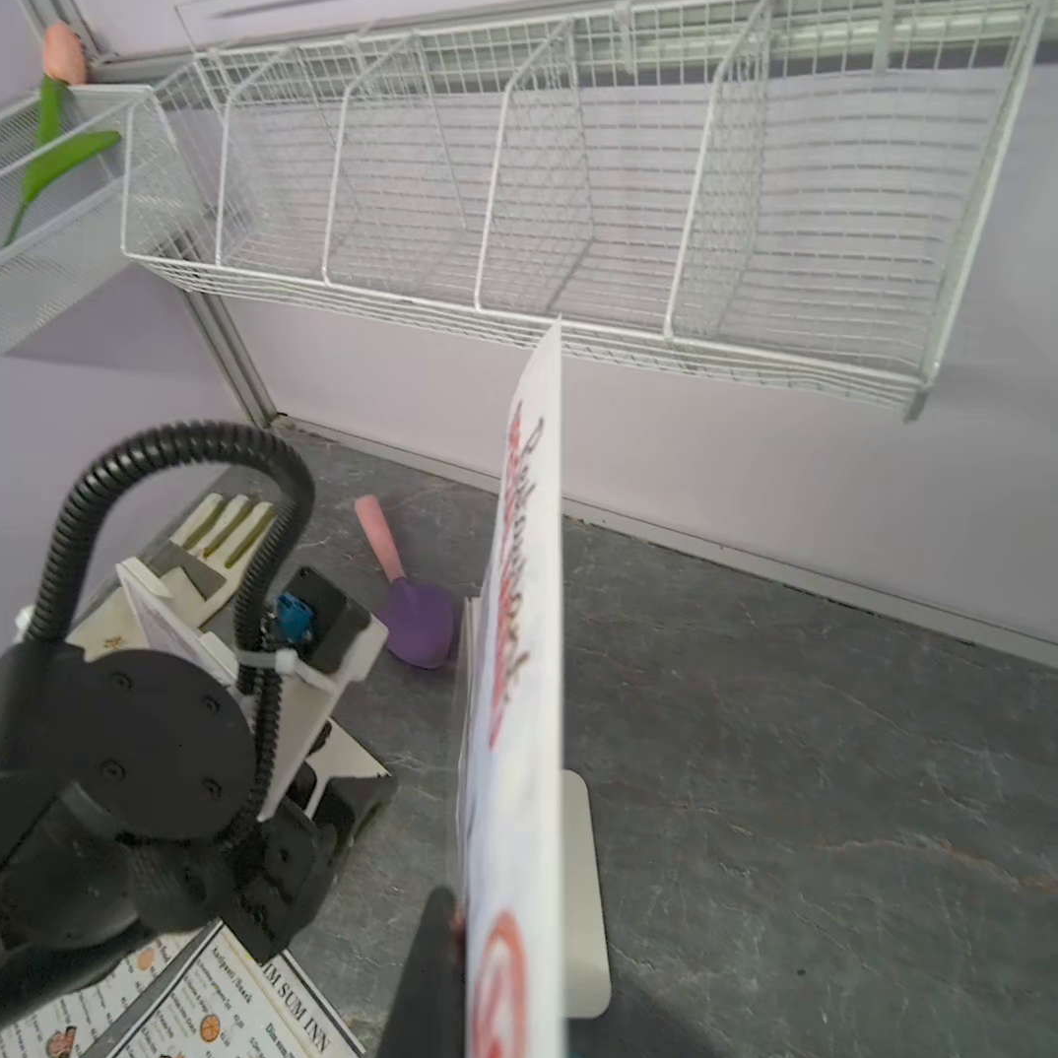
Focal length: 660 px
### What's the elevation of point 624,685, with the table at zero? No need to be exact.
0 cm

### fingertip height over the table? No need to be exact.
39 cm

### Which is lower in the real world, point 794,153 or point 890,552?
point 890,552

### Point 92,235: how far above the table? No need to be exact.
31 cm

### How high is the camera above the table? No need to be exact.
49 cm

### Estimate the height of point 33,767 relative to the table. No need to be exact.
37 cm

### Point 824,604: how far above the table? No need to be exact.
0 cm

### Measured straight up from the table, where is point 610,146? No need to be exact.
31 cm

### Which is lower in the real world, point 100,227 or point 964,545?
point 964,545

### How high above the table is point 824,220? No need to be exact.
28 cm

